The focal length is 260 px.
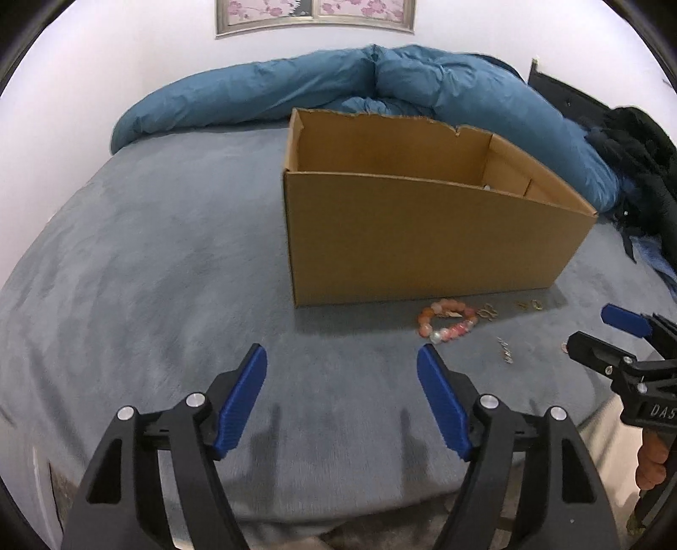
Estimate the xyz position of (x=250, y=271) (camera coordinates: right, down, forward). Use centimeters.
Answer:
(-8.0, -1.2, 22.5)

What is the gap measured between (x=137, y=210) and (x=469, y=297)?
0.437 metres

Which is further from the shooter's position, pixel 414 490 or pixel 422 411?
pixel 422 411

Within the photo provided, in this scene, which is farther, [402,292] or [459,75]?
[459,75]

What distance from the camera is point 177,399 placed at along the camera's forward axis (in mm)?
134

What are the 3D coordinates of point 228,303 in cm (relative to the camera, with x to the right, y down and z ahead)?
(-9.0, 1.4, 19.7)

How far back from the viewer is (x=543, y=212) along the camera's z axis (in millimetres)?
148

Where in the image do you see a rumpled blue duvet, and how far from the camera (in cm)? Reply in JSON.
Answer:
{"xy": [381, 85], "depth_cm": 53.5}

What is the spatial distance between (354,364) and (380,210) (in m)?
0.102

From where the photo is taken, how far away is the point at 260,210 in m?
0.297

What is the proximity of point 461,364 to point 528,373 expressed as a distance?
0.069 m

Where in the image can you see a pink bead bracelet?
[444,321]

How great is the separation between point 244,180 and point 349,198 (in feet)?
0.929

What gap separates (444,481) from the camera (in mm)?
119

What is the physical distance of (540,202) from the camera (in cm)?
14.1

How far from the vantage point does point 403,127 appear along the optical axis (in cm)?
29.3

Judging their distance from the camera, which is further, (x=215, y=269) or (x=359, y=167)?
(x=359, y=167)

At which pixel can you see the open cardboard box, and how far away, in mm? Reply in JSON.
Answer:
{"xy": [423, 236], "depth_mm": 161}

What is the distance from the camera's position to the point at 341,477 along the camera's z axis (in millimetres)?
121

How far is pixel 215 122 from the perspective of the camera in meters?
0.553
